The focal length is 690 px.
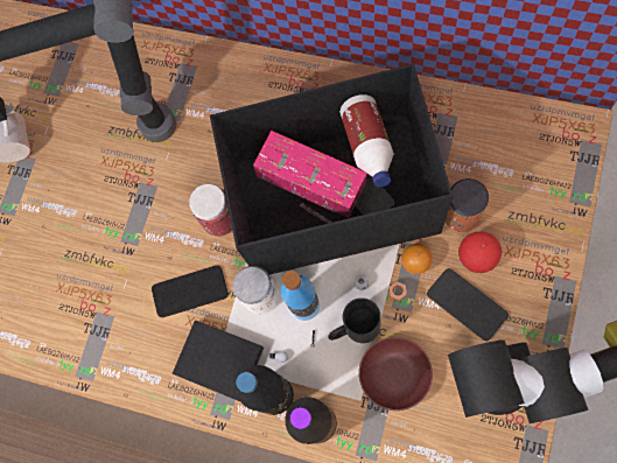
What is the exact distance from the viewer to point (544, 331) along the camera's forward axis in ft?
4.291

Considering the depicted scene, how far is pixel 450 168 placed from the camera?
1.422 metres

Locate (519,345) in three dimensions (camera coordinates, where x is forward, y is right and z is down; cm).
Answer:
(114.0, 35.1, 19.0)

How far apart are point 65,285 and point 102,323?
118 millimetres

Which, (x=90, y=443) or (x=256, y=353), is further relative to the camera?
(x=90, y=443)

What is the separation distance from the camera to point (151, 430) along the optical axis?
7.018 feet

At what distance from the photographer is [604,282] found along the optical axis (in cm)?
214.2

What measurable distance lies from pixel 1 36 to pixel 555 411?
3.494ft

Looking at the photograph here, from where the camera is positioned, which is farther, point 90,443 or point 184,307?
point 90,443

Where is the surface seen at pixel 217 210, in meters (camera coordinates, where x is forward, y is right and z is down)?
(1.319, -0.174, -0.040)

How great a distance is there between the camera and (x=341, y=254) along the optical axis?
136.6 cm

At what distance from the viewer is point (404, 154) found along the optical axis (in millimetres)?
1436

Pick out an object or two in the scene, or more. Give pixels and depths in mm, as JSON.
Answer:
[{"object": "phone", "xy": [467, 304], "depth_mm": 1329}, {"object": "mug", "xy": [359, 321], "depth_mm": 1341}, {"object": "bottle", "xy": [264, 390], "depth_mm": 1095}]

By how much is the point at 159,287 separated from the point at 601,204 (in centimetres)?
149.8

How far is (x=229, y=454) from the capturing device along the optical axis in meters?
2.095

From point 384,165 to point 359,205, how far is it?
121mm

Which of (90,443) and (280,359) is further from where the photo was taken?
(90,443)

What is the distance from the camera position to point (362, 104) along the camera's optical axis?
1270 mm
